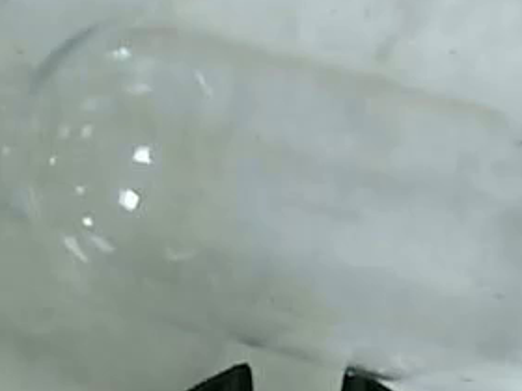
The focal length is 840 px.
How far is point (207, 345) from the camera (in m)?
0.157
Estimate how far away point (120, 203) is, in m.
0.153
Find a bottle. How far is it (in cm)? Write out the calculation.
Position in the image: (219, 187)
Edge pixels: (327, 360), (377, 78)
Size in the image = √((377 − 327)² + (360 − 78)²) = 286 px
Actual size ≈ 5.5 cm
Depth = focal length × actual size ÷ size in the image = 840 × 5.5 ÷ 286 = 16.2 cm
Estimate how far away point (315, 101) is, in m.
0.160
